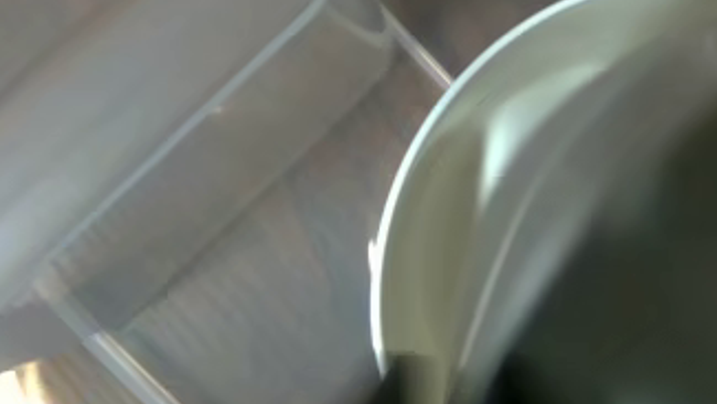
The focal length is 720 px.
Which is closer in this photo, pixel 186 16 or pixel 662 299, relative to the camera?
pixel 662 299

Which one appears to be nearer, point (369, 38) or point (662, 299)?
point (662, 299)

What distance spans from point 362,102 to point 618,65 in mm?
65

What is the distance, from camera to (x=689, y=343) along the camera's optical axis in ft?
0.414

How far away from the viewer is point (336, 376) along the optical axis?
0.613 ft

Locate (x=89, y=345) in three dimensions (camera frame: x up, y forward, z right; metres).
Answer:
(-0.035, 0.187, -0.065)

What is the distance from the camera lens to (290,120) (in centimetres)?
18.3

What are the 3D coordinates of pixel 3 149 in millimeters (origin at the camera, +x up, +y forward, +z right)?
(13, 185, -86)

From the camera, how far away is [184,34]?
0.182 meters

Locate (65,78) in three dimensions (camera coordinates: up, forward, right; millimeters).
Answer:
(31, 183, -71)

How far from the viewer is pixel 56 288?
18.7 cm

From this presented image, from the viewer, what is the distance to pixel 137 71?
18.3cm

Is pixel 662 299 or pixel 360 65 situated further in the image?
pixel 360 65

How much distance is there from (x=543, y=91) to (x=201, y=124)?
0.281ft

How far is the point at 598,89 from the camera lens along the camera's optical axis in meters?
0.146

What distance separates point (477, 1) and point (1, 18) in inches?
4.64

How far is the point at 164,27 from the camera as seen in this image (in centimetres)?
18.2

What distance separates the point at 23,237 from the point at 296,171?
68 mm

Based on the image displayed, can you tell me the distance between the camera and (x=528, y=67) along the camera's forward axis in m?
0.141

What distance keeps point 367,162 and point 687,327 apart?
0.087m
